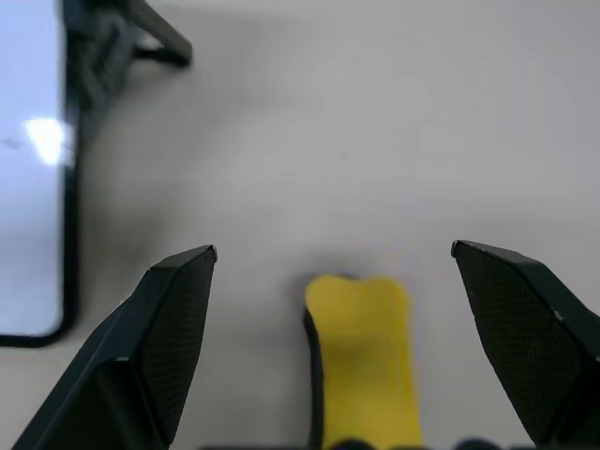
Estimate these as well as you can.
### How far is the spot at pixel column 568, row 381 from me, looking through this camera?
2.4 inches

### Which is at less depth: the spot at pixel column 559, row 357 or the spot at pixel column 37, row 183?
the spot at pixel column 559, row 357

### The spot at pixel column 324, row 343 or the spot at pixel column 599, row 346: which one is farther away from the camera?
the spot at pixel column 324, row 343

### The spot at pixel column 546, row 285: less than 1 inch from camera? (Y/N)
N

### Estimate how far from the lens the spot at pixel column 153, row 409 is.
2.5 inches

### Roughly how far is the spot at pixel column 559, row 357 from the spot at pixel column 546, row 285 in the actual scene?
0.5 inches

